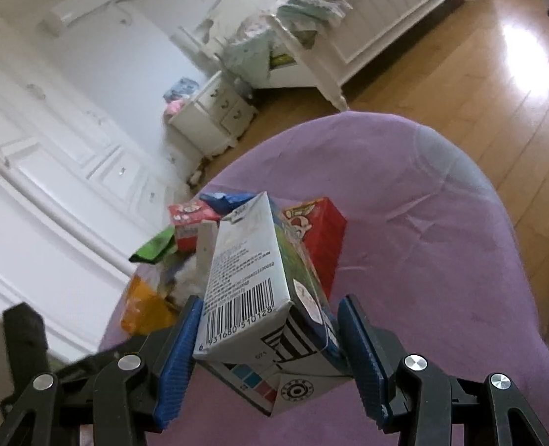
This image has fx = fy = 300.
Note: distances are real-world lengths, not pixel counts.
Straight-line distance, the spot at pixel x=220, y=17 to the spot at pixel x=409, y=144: 141.2 inches.
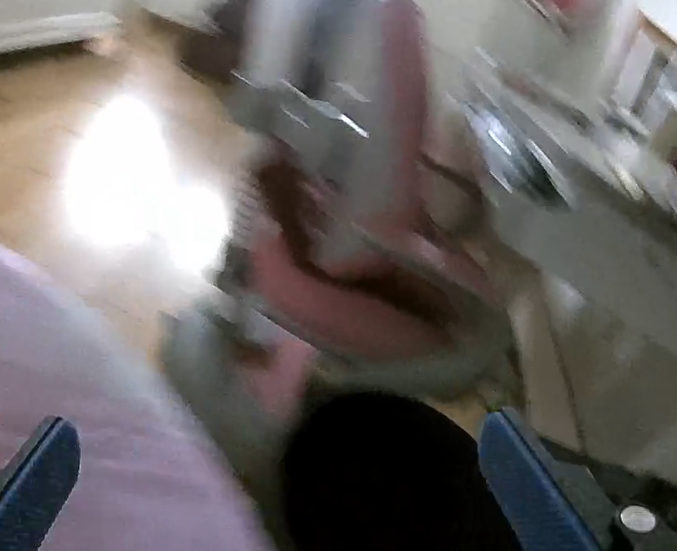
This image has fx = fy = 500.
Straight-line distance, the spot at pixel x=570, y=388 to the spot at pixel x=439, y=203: 20.0 inches.
